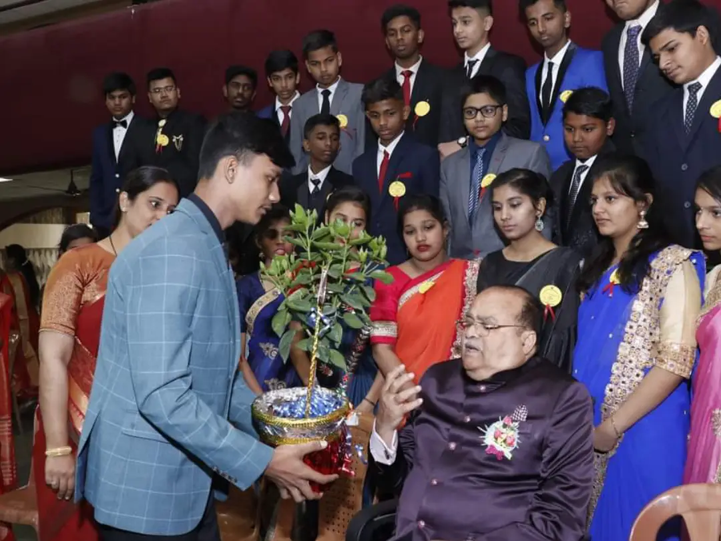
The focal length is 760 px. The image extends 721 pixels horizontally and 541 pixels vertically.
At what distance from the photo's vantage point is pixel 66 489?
189 centimetres

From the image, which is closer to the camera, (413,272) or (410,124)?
(413,272)

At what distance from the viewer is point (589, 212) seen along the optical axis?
8.93 feet

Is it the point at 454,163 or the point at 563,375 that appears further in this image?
the point at 454,163

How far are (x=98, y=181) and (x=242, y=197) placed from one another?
11.8ft

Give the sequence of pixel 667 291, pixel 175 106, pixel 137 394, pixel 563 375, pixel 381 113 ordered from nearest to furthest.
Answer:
1. pixel 137 394
2. pixel 563 375
3. pixel 667 291
4. pixel 381 113
5. pixel 175 106

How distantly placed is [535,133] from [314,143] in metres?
1.02

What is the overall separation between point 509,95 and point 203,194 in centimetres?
215

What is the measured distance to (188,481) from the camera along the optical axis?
1.41 meters

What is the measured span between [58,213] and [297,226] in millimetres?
12686

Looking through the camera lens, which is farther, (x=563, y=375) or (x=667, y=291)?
(x=667, y=291)

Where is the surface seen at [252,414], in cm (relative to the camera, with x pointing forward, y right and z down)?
(155, -22, 30)

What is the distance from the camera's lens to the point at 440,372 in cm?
195

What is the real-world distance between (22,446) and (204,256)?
13.4ft

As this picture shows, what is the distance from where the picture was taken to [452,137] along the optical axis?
350 cm

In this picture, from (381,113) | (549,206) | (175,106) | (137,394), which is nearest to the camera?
(137,394)

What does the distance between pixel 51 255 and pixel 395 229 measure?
1093cm

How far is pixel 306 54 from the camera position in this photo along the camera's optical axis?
396 centimetres

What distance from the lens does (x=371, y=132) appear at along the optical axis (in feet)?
12.2

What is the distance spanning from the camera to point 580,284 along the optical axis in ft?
7.64

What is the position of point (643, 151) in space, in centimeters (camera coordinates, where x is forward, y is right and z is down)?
(271, 101, -43)

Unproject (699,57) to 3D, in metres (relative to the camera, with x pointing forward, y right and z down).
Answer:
(2.57, 1.15, -0.72)

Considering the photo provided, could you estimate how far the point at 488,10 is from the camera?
3.50m
